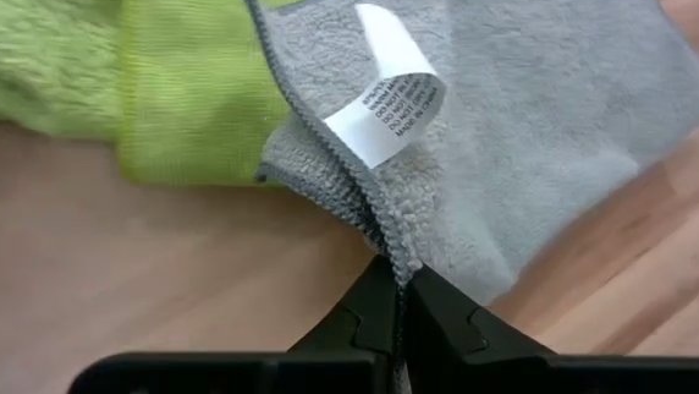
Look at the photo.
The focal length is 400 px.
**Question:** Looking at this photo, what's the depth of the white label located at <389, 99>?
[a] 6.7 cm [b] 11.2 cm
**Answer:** [b]

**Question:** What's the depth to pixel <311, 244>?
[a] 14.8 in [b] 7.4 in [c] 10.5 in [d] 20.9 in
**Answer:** [b]

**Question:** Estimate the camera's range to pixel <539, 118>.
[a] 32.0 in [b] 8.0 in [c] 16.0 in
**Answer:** [b]

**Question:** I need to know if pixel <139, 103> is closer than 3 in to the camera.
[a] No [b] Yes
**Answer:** [a]

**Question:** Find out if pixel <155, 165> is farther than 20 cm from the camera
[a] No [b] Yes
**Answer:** [a]

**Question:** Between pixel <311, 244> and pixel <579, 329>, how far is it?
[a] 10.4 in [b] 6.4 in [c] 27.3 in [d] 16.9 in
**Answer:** [b]

